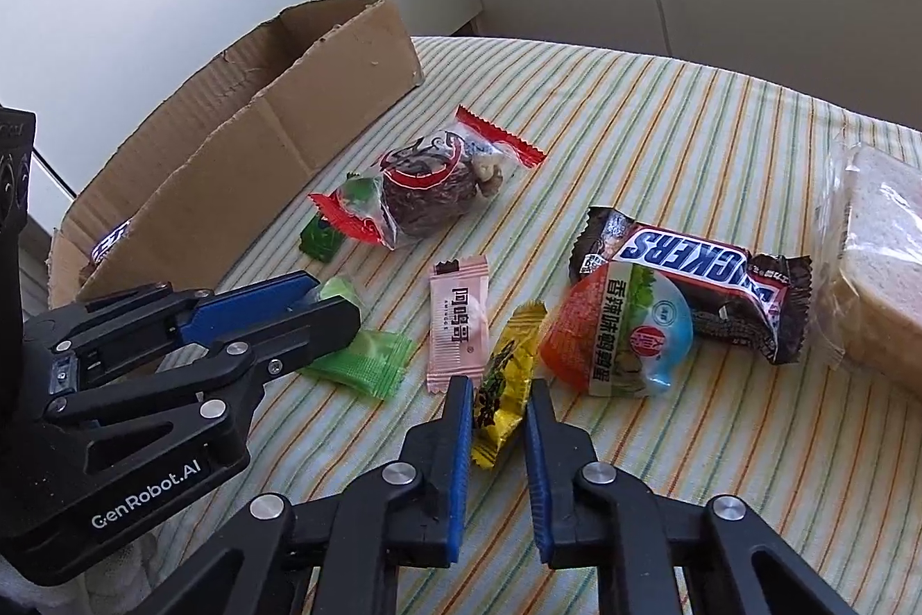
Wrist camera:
The depth of the torn cardboard box at pixel [268, 157] relative to the orange egg packet at pixel [618, 331], from the camera's perspective: farther.
Relative to the torn cardboard box at pixel [268, 157], the orange egg packet at pixel [618, 331] is on the right in the image.
In the frame, the torn cardboard box at pixel [268, 157] relative to the small yellow snack packet at pixel [507, 359] is on the left.
In this shot, the vertical image direction of the torn cardboard box at pixel [268, 157] with respect to the orange egg packet at pixel [618, 331] is up.
Vertical direction of the torn cardboard box at pixel [268, 157] from the small yellow snack packet at pixel [507, 359] in the frame: up
